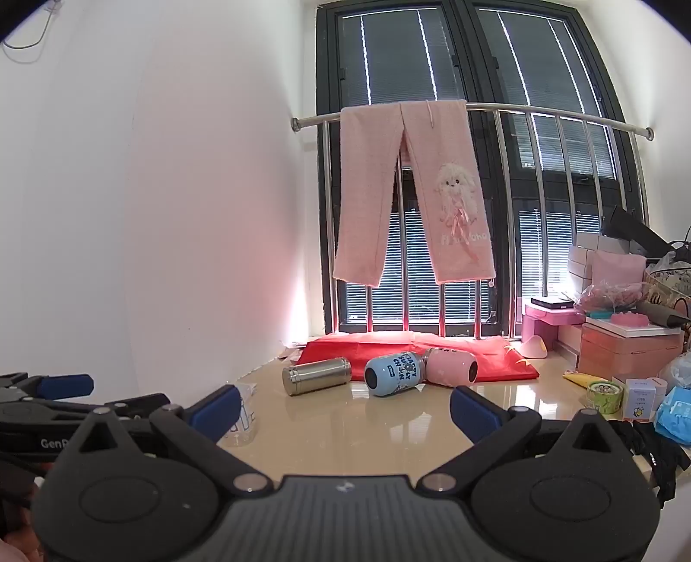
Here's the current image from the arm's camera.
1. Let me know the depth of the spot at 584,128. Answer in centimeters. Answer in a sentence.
From the lens, the spot at 584,128 is about 87.1 cm away.
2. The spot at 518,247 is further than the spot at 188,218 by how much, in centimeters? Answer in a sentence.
With the spot at 188,218 set to zero depth, the spot at 518,247 sits at 46.1 cm.
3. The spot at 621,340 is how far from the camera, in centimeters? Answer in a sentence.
The spot at 621,340 has a depth from the camera of 48.2 cm.
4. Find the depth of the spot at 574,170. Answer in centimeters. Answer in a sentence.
The spot at 574,170 lies at roughly 93.7 cm from the camera.
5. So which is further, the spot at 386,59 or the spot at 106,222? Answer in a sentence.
Between the spot at 106,222 and the spot at 386,59, the one that lies farther from the camera is the spot at 386,59.
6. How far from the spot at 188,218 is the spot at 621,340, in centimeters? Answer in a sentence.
The spot at 621,340 and the spot at 188,218 are 95.5 cm apart.
